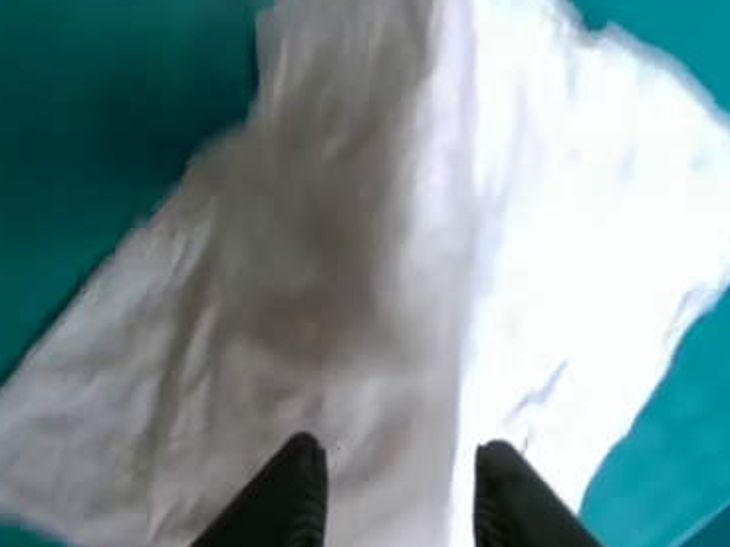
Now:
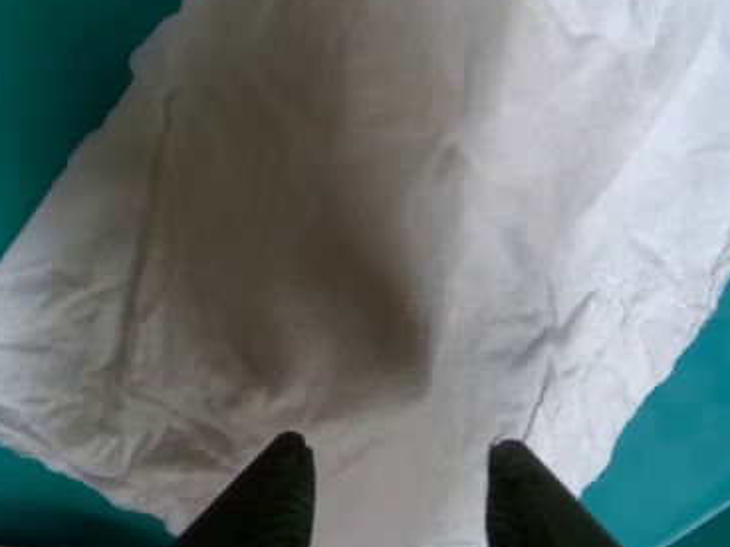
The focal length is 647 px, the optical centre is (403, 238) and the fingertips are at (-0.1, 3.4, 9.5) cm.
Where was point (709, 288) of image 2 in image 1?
[661, 352]
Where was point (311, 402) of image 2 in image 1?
[332, 467]
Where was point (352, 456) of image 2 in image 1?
[365, 528]
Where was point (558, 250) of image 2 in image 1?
[542, 326]
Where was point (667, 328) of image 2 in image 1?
[629, 387]
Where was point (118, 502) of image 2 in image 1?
out of view
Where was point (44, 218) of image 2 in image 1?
[86, 300]
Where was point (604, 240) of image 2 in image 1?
[578, 317]
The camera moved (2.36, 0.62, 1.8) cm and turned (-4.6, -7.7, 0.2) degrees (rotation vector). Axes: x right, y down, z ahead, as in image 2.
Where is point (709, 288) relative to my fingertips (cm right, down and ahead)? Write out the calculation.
In image 1: (661, 352)
Lens distortion: small
With the camera's turn undone = (661, 352) rotated by (4.6, 7.7, -0.2) degrees = (765, 304)
Parallax in x = 765 − 709 = 56 px
Pixels from centre = 765 − 403 = 362 px
Depth = (focal length × move right − pixels from centre × move ahead) ÷ parallax = (647 × 2.36 − 362 × 1.8) ÷ 56 = (1526.92 − 651.6) ÷ 56 = 875.32 ÷ 56 = 15.6 cm
Right of the camera = (x − centre x) × depth ÷ focal length = (709 − 403) × 15.6 ÷ 647 = 7.4 cm
Down from the camera = (y − centre y) × depth ÷ focal length = (288 − 238) × 15.6 ÷ 647 = 1.2 cm
Offset = (right, down, depth) − fingertips = (7.4, 1.2, 15.6) − (-0.1, 3.4, 9.5) = (7.5, -2.2, 6.1) cm
If I closed now, would that point be between the fingertips? no
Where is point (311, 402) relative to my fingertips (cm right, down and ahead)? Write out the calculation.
In image 1: (332, 467)
Lens distortion: small
With the camera's turn undone = (332, 467) rotated by (4.6, 7.7, -0.2) degrees = (421, 409)
Parallax in x = 421 − 311 = 110 px
Pixels from centre = 421 − 403 = 18 px
Depth = (focal length × move right − pixels from centre × move ahead) ÷ parallax = (647 × 2.36 − 18 × 1.8) ÷ 110 = (1526.92 − 32.4) ÷ 110 = 1494.52 ÷ 110 = 13.6 cm
Right of the camera = (x − centre x) × depth ÷ focal length = (311 − 403) × 13.6 ÷ 647 = -1.9 cm
Down from the camera = (y − centre y) × depth ÷ focal length = (402 − 238) × 13.6 ÷ 647 = 3.4 cm
Offset = (right, down, depth) − fingertips = (-1.9, 3.4, 13.6) − (-0.1, 3.4, 9.5) = (-1.8, 0.0, 4.1) cm
If I closed now, would that point be between the fingertips? no
